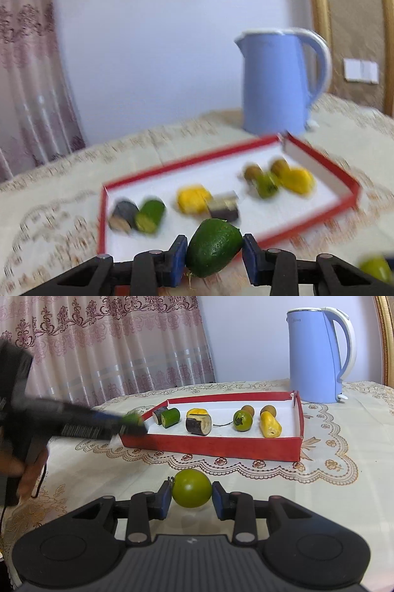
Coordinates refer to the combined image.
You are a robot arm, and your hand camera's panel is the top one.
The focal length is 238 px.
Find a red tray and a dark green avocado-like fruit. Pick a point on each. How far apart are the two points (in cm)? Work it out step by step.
Red tray: pixel (309, 225), depth: about 24.7 cm
Dark green avocado-like fruit: pixel (214, 247), depth: about 13.6 cm
Difference in the image plane: about 10.6 cm
Depth difference = 24.7 - 13.6 = 11.1 cm
Distance = sqrt(difference in the image plane^2 + depth difference^2) = sqrt(10.6^2 + 11.1^2) = 15.3 cm
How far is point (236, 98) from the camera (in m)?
1.066
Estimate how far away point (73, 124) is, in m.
1.149
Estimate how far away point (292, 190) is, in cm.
31.8
